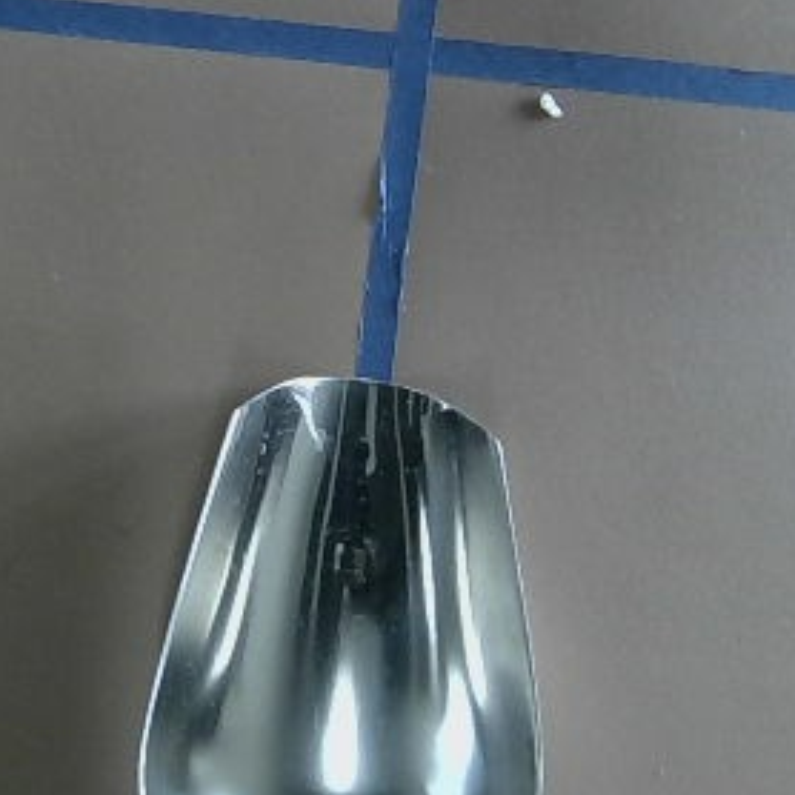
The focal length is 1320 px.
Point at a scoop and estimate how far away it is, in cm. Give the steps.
Pixel: (338, 764)
Endpoints: (144, 736), (536, 736)
Size in pixels = 536 − 144 = 392 px
Real size ≈ 10.1 cm
Distance from the camera = focal length × real size ÷ size in pixels = 1320 × 10.1 ÷ 392 = 34.0 cm
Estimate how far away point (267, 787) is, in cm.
33.8
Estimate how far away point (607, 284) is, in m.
0.356
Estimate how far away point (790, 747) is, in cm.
35.5
